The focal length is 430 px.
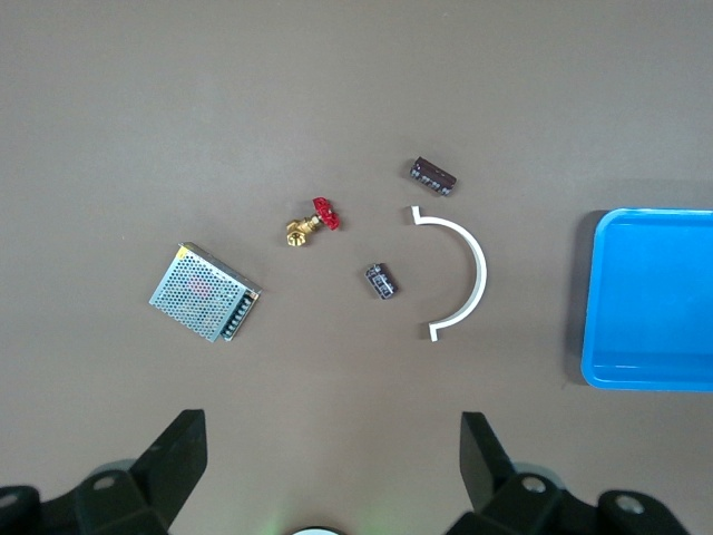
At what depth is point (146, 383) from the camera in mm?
667

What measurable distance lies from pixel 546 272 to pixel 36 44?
793 millimetres

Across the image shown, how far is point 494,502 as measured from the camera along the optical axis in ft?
0.327

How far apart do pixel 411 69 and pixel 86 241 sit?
1.753ft

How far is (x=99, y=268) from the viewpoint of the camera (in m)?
0.642

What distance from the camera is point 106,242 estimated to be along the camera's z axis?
0.636m

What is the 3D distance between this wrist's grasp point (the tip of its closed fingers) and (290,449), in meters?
0.569

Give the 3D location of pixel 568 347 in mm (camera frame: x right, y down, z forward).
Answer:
(317, 113, 651)

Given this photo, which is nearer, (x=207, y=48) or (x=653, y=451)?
(x=207, y=48)

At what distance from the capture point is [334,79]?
60.0cm

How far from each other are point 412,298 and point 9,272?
60.7 cm

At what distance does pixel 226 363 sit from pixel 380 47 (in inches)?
20.17

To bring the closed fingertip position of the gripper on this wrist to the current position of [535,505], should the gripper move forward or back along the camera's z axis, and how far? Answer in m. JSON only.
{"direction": "back", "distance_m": 0.068}

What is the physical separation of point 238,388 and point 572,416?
1.703 ft

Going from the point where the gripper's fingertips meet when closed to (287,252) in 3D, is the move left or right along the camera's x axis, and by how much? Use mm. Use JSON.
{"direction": "left", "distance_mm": 95}

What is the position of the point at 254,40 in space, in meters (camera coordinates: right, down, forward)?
(-0.146, -0.321, 0.594)

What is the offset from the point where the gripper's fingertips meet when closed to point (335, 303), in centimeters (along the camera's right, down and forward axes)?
(-2.6, -1.5, 48.1)

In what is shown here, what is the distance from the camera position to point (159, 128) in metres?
0.612

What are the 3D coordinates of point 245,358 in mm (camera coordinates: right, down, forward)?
(-175, 131, 660)

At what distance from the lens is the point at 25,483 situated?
2.274 ft

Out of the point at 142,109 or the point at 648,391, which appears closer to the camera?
the point at 142,109

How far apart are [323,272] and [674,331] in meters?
0.535

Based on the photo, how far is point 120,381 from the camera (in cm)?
66.7

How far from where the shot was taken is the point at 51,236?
0.636 meters
